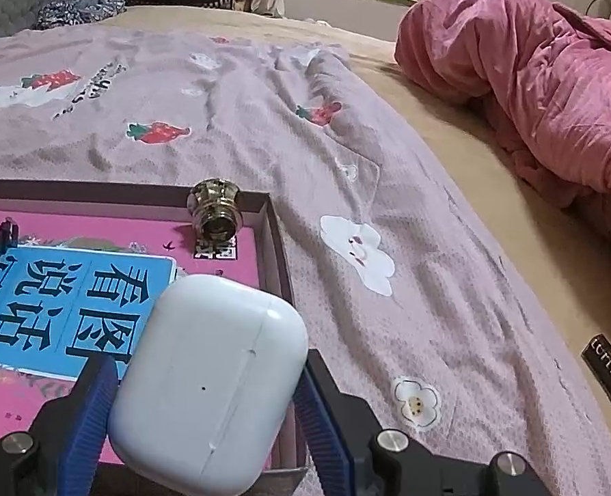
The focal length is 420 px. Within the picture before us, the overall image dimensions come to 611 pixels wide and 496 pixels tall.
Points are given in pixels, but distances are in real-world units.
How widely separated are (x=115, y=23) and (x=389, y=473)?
55.98 inches

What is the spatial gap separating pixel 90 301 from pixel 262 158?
262 millimetres

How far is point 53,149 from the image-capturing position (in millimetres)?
375

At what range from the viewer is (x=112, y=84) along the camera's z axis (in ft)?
1.79

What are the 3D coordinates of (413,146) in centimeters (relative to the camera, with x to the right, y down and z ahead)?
(16.0, -14.3, 58.0)

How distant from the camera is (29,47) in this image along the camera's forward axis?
0.66m

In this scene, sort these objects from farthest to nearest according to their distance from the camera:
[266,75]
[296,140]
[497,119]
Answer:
[497,119] → [266,75] → [296,140]

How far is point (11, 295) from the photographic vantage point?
0.22 m

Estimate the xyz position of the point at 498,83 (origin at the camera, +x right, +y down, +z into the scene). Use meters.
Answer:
(0.367, -0.291, 0.668)

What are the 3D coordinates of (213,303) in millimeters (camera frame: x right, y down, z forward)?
(-23, 14, 103)

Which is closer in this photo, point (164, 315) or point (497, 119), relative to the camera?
point (164, 315)

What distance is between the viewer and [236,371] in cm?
9.8

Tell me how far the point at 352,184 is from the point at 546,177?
1.196ft

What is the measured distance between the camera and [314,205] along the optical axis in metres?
0.39

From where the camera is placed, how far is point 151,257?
0.28 meters

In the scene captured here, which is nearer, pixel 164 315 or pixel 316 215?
pixel 164 315

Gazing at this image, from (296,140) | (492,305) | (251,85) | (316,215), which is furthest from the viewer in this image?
(251,85)

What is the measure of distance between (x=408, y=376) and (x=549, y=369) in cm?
12.9

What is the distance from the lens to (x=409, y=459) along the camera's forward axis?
0.245ft

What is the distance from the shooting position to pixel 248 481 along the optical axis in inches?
3.72

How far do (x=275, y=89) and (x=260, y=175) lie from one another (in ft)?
1.01

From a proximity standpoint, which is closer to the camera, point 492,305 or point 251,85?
point 492,305
